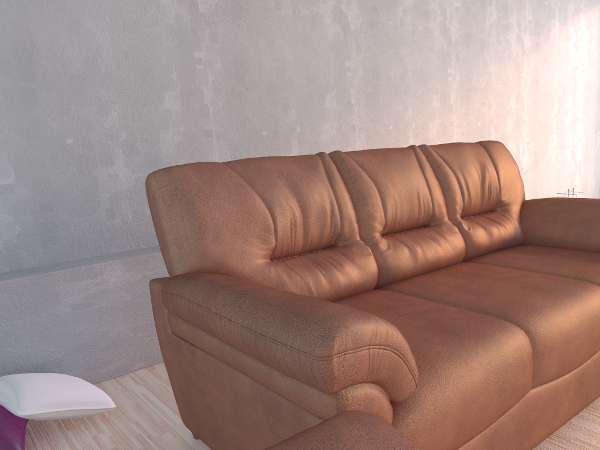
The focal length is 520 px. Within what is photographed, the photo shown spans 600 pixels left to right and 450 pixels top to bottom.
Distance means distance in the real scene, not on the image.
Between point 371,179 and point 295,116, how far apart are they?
1112mm

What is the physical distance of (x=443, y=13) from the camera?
3.82 metres

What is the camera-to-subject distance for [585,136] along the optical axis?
5402 millimetres

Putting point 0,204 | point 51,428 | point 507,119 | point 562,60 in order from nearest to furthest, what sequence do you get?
point 51,428
point 0,204
point 507,119
point 562,60

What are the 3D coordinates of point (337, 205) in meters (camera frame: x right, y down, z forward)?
(0.14, -0.07, 1.95)

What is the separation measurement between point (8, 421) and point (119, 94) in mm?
1444

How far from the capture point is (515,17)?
14.5ft

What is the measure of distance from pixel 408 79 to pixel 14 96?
2495 millimetres

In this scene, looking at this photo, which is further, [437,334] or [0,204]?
[0,204]

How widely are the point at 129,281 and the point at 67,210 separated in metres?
0.42

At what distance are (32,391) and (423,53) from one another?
10.5ft

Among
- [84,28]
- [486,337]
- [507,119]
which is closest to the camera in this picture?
[486,337]

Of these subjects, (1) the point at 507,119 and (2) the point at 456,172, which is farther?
(1) the point at 507,119

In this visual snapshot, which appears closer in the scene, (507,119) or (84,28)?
(84,28)

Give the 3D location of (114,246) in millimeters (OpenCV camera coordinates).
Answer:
(-884, 102, 2476)

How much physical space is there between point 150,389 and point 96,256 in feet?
2.18

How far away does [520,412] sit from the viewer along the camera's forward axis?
4.92 feet

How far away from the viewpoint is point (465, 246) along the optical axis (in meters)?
2.28

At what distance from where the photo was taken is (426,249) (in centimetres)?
210

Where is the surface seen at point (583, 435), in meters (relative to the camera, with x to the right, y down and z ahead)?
(0.94, 0.70, 1.72)

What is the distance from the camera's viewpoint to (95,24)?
233 centimetres

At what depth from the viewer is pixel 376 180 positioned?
210 cm

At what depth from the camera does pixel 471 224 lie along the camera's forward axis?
93.9 inches
